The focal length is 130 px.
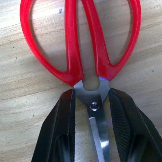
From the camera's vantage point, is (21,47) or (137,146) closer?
(137,146)

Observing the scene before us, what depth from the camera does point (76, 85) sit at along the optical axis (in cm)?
9.6

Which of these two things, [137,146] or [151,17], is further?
[151,17]

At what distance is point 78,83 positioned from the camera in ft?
0.32

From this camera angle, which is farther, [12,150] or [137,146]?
[12,150]

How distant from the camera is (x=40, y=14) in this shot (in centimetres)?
9.9

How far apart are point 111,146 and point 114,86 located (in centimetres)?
4.5

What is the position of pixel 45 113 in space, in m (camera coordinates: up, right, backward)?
(-0.026, -0.028, -0.105)

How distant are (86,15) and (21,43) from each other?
55 mm

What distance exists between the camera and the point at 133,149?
2.39 inches

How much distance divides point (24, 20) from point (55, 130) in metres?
0.08

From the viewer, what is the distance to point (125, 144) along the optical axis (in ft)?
0.22

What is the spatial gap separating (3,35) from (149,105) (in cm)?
12.8

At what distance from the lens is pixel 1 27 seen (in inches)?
4.04

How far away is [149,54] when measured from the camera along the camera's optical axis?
0.10 metres

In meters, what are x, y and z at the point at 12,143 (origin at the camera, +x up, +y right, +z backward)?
(-0.050, -0.055, -0.105)

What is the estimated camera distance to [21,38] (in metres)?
0.10

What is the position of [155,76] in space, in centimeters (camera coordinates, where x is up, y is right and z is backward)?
(0.4, 5.8, -10.3)

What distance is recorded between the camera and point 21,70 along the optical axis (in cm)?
10.4

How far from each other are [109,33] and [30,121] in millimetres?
93
